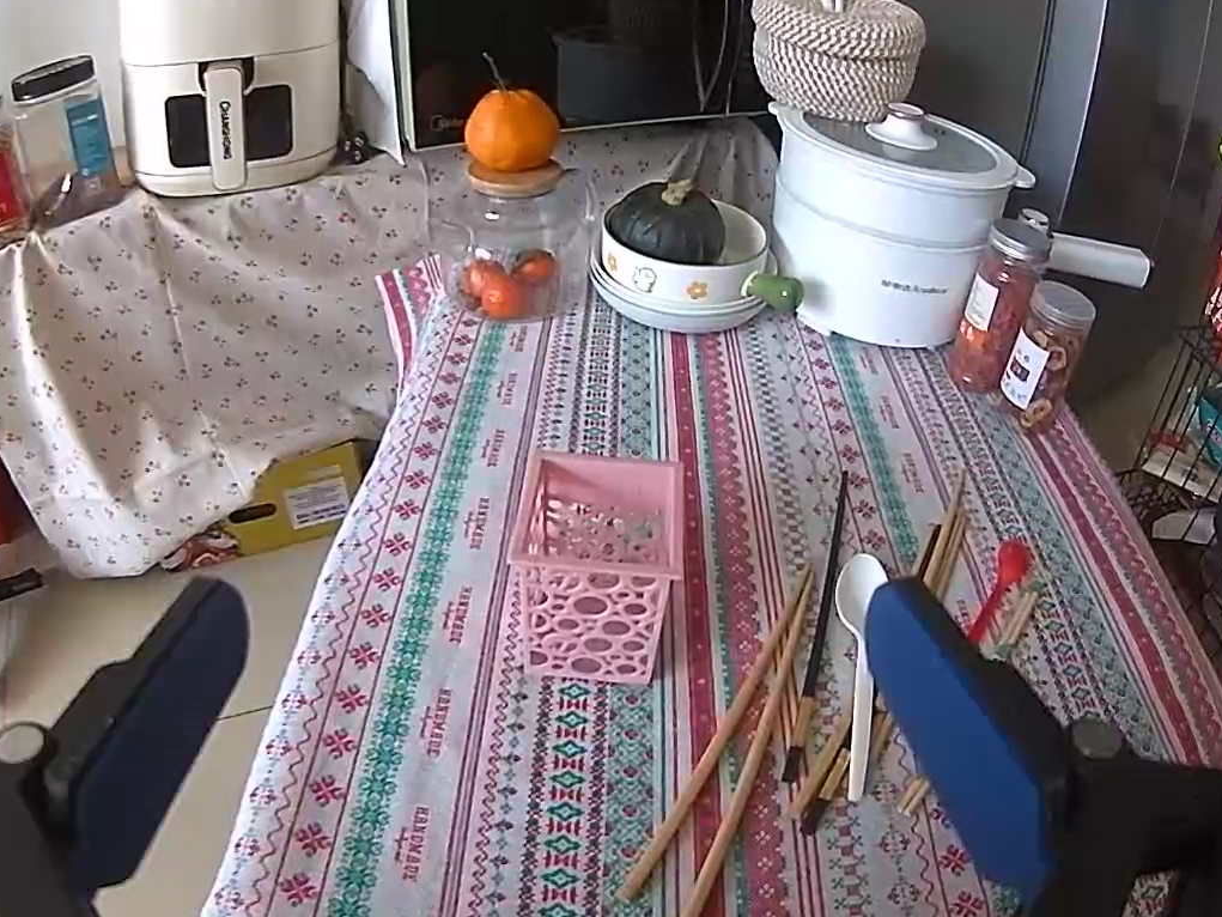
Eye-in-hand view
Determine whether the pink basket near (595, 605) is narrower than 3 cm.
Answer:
no
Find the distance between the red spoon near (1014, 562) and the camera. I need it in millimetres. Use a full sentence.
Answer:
From where the picture was taken, the red spoon near (1014, 562) is about 410 mm away.
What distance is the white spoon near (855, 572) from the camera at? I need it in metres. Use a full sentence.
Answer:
From the viewpoint of this photo, the white spoon near (855, 572) is 0.407 m away.
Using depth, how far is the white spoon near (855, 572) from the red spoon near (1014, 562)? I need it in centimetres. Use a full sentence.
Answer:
The distance separating the white spoon near (855, 572) and the red spoon near (1014, 562) is roughly 12.5 cm.
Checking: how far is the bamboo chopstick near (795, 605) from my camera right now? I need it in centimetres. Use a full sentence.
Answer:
The camera is separated from the bamboo chopstick near (795, 605) by 40.1 cm.
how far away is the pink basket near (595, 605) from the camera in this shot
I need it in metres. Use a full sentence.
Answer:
The range from the camera to the pink basket near (595, 605) is 0.328 m.
